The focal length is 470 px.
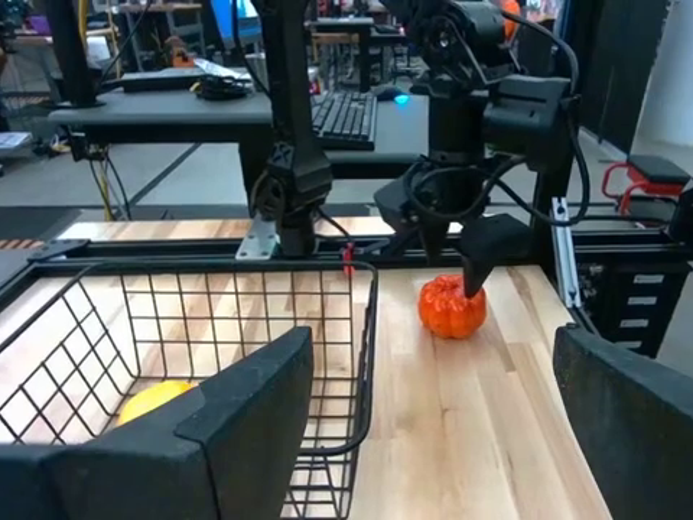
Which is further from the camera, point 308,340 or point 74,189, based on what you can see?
point 74,189

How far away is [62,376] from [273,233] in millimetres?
338

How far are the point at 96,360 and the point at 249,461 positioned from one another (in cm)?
54.3

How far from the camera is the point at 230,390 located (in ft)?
0.24

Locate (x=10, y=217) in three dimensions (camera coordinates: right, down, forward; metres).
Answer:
(-2.039, -0.260, 3.063)

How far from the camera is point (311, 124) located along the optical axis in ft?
1.99

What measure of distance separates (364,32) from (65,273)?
323.3cm

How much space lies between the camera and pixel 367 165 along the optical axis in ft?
3.19

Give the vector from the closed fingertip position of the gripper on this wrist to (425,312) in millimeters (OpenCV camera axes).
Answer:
(72, 42, 433)

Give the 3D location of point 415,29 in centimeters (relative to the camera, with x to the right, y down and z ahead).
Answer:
(6.2, -20.4, 41.1)

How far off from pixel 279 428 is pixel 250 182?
0.97 m

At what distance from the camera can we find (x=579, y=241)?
2.255ft

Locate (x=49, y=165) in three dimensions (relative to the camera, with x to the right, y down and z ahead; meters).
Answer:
(-2.294, -0.736, 3.874)

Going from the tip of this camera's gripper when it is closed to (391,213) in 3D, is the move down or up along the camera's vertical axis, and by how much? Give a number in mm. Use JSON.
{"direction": "up", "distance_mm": 65}

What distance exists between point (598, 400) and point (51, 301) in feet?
1.47

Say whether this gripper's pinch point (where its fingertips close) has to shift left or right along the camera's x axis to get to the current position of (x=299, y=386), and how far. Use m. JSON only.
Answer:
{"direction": "left", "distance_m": 0.030}

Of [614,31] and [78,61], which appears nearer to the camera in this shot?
[78,61]

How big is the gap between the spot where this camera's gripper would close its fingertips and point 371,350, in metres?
0.23

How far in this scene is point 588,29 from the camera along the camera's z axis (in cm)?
51.2

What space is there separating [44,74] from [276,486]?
5062 mm

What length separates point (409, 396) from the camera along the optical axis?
0.47m

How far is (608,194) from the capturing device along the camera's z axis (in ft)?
8.53

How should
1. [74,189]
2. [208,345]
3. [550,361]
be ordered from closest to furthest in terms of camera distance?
[550,361]
[208,345]
[74,189]

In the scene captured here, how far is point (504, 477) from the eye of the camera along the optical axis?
37.8 cm

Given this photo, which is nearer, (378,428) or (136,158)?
(378,428)

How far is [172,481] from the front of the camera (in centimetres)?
5.3

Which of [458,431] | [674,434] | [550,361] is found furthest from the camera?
[550,361]
